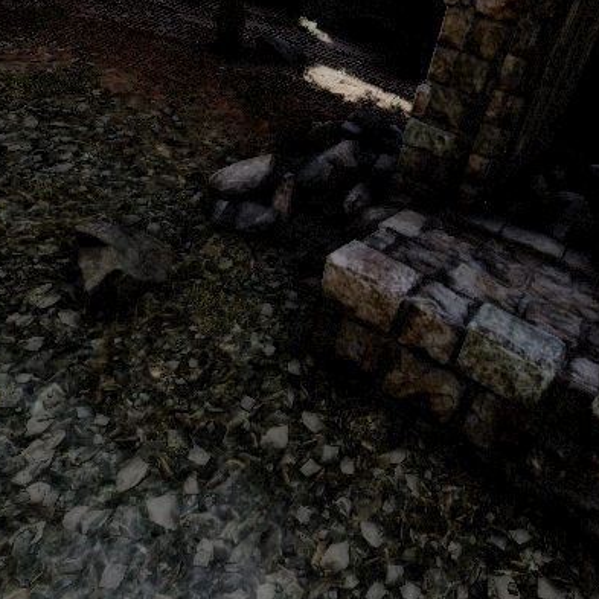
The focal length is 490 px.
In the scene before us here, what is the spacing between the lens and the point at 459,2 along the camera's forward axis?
506 cm

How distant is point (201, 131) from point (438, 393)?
19.0 feet

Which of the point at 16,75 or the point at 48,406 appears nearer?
the point at 48,406

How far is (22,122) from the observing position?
7.58m

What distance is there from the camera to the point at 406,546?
13.6 ft

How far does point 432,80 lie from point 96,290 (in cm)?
445

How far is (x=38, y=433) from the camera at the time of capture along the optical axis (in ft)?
14.9

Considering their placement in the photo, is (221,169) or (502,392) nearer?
(502,392)

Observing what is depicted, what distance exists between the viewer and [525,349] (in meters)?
3.88

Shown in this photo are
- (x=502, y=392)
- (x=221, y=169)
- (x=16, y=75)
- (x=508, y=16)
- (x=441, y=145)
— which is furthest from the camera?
(x=16, y=75)

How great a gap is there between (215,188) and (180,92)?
2812mm

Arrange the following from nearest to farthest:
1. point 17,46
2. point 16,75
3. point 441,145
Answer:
point 441,145 → point 16,75 → point 17,46

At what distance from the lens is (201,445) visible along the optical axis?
4.59 metres

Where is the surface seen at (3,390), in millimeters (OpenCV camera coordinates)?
(-2519, 764, 4779)

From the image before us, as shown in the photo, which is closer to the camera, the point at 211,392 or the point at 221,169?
the point at 211,392

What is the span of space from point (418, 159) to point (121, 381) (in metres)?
4.27

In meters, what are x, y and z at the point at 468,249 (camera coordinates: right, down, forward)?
(1.98, -0.59, 5.41)

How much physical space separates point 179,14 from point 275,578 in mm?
13300

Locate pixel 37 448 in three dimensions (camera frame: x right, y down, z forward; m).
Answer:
(-2.08, 1.19, 4.46)

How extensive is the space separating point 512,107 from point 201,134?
487 cm

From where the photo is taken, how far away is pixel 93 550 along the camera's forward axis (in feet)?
13.1

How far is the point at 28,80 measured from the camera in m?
8.09

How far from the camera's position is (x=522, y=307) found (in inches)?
180
